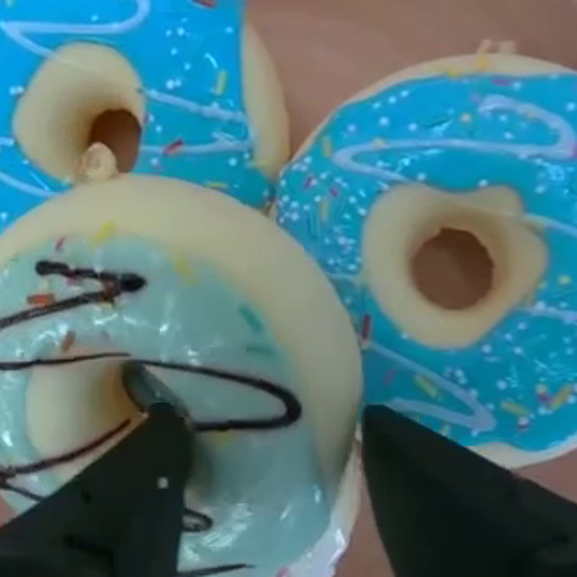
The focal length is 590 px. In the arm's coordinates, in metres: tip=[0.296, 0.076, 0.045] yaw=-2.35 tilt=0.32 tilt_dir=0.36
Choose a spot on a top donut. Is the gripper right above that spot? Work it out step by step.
Top donut: at (254, 324)
Going straight down, the gripper lands at: (276, 426)
Gap right in the image ≈ -0.001 m
Gap up in the image ≈ 0.022 m
Image right, in the arm's axes = (cos(yaw), sin(yaw)) = (cos(-2.35), sin(-2.35)) = (-0.703, -0.711)
Image up, in the arm's axes = (-sin(yaw), cos(yaw)) = (0.711, -0.703)
Move = gap right × image right + gap up × image up = -0.001 × (-0.703, -0.711) + 0.022 × (0.711, -0.703) = (0.016, -0.015) m
New position = tip + move = (0.296, 0.076) + (0.016, -0.015) = (0.312, 0.061) m
Length of the move = √(0.016² + (-0.015)²) = 0.022 m
Lined up (within 0.02 m)? 0.022 ≥ 0.02, so no
